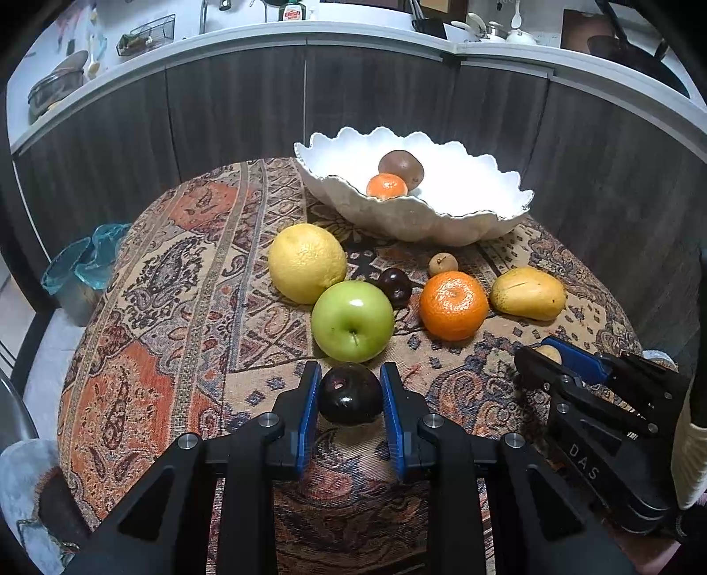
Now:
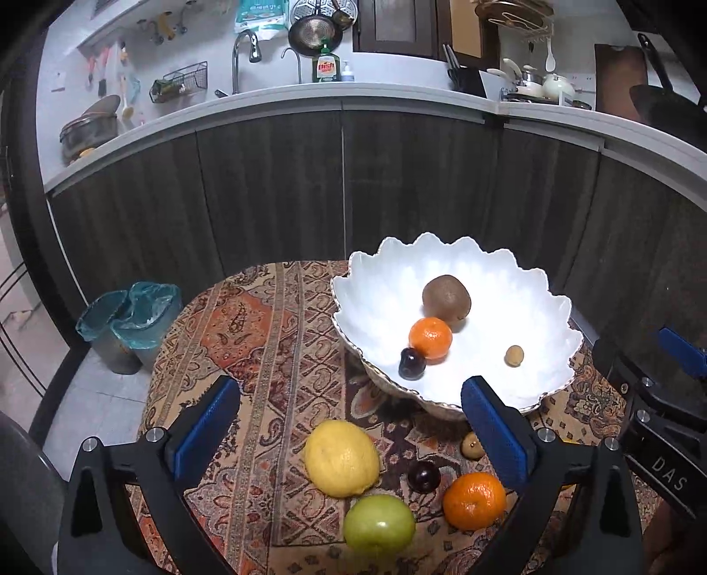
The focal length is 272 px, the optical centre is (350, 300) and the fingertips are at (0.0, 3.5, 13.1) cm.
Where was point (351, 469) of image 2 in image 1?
[318, 250]
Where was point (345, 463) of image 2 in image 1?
[312, 241]
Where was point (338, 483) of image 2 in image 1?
[304, 268]
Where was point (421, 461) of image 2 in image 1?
[389, 269]
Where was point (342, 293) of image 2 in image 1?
[306, 156]
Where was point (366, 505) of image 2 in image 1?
[336, 289]
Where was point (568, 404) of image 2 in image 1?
[530, 259]
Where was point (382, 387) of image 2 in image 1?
[347, 213]
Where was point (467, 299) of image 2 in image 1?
[420, 168]
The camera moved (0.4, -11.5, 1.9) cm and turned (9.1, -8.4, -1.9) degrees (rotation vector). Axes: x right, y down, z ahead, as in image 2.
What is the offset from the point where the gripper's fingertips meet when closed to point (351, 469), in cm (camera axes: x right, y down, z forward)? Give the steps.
In image 1: (318, 250)
Lens distortion: too large to triangulate
Depth ≈ 15.3 cm
Right of the camera ≈ 0.0 cm
Down from the camera ≈ 11.1 cm
Offset = (right, down, depth) - fingertips = (0.0, 11.1, 15.3) - (0.0, 3.5, 13.1) = (0.0, 7.6, 2.2) cm
Would the fingertips close on that exact spot? no
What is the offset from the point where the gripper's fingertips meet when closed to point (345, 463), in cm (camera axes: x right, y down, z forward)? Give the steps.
In image 1: (312, 241)
Lens distortion: too large to triangulate
Depth ≈ 15.4 cm
Right of the camera ≈ -0.3 cm
Down from the camera ≈ 10.6 cm
Offset = (right, down, depth) - fingertips = (-0.3, 10.6, 15.4) - (0.0, 3.5, 13.1) = (-0.3, 7.1, 2.3) cm
Would the fingertips close on that exact spot? no
